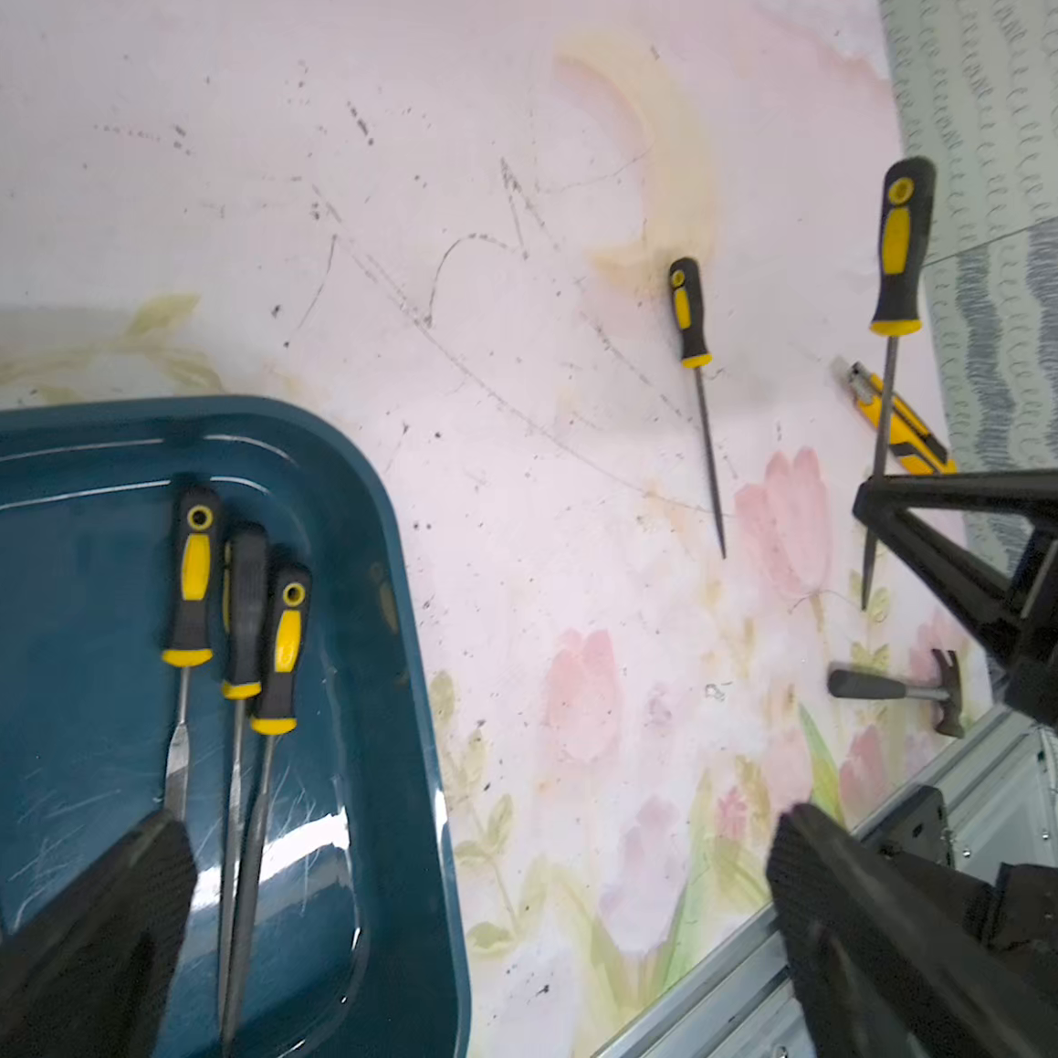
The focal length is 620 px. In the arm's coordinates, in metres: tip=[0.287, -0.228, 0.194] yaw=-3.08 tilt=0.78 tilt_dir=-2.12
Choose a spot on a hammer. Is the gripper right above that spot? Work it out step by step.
Hammer: at (851, 683)
Where the gripper would land: (271, 695)
Gap right in the image ≈ 0.405 m
Gap up in the image ≈ -0.026 m
Image right, in the arm's axes = (cos(yaw), sin(yaw)) = (cos(-3.08), sin(-3.08)) = (-0.998, -0.062)
Image up, in the arm's axes = (-sin(yaw), cos(yaw)) = (0.062, -0.998)
Move = gap right × image right + gap up × image up = 0.405 × (-0.998, -0.062) + (-0.026) × (0.062, -0.998) = (-0.406, 0.001) m
New position = tip + move = (0.287, -0.228) + (-0.406, 0.001) = (-0.119, -0.227) m
Length of the move = √((-0.406)² + 0.001²) = 0.406 m
Lined up (within 0.02 m)? 0.406 ≥ 0.02, so no
